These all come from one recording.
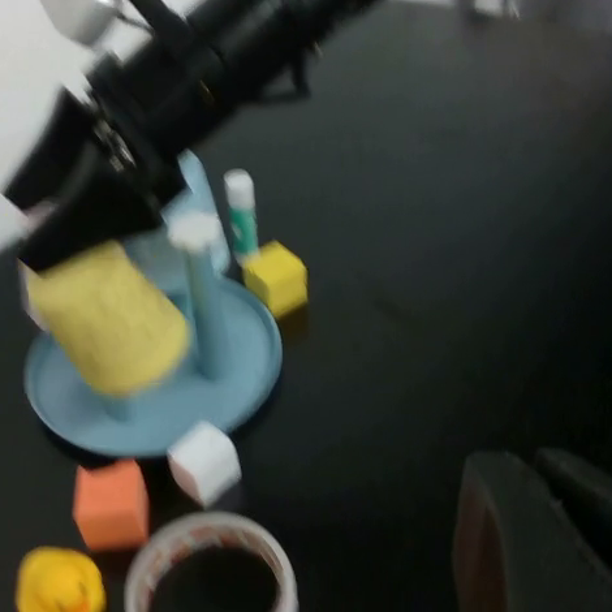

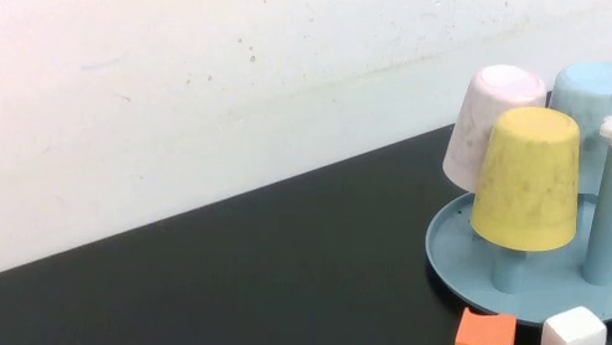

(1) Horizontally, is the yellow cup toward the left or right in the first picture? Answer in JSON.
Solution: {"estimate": "left"}
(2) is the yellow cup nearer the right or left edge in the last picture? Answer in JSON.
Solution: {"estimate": "right"}
